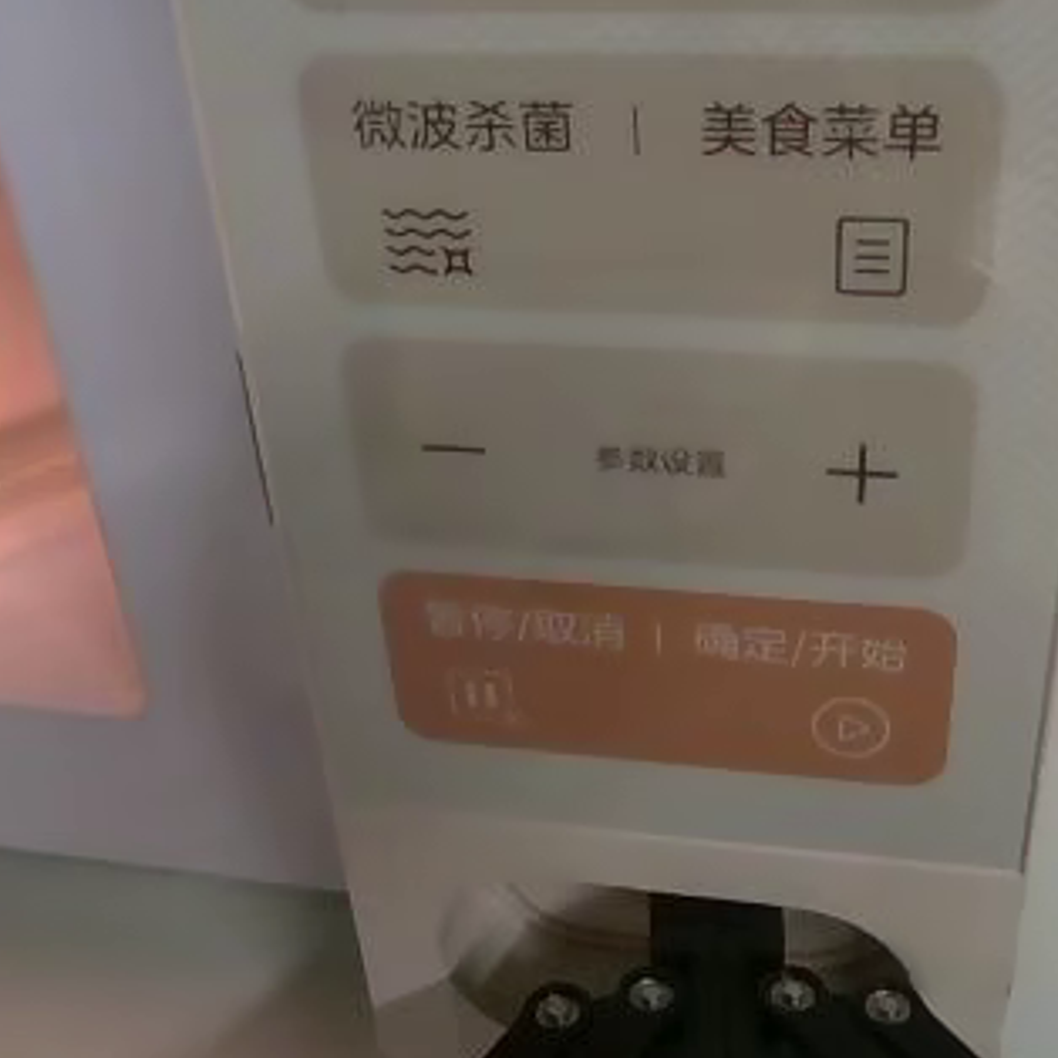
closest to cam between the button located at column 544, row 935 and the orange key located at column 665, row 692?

orange key

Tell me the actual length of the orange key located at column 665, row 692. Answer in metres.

0.059

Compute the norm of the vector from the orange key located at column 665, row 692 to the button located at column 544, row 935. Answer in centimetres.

4.6

